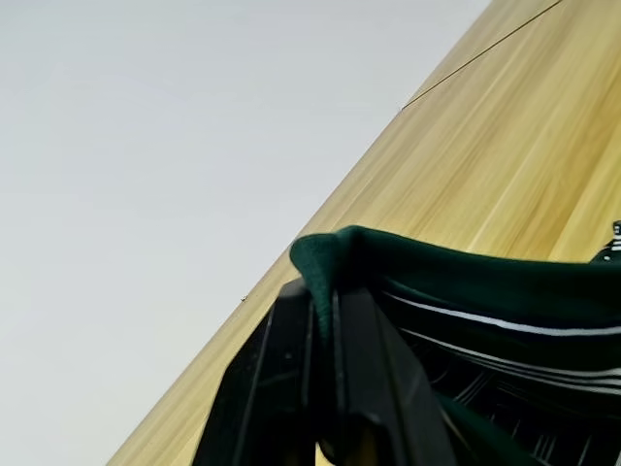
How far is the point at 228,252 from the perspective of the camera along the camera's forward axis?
79.8 centimetres

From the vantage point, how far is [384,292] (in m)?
0.10

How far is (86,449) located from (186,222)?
60.6cm

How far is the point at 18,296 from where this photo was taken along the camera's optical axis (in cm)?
64.0

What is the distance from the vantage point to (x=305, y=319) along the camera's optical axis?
6.7 cm

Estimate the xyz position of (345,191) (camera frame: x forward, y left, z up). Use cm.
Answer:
(79.5, -8.3, 16.4)

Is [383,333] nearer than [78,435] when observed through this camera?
Yes

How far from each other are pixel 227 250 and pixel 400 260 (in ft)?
2.47

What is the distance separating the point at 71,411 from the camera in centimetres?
69.4

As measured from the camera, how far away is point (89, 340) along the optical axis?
698 mm

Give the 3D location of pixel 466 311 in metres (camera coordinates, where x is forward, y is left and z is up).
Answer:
(0.098, -0.050, -0.020)

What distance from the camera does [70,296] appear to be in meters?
0.68

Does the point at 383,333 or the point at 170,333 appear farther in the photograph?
the point at 170,333

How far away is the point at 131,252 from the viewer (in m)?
0.72

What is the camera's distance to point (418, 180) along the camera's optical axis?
51.5cm

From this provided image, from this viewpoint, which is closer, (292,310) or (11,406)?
(292,310)

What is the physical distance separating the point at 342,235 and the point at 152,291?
0.78m

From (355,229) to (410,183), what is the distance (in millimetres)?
480

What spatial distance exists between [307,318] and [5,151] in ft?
2.94

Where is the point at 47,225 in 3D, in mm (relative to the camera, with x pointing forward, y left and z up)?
(652, 598, 59)

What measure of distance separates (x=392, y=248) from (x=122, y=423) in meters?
0.93
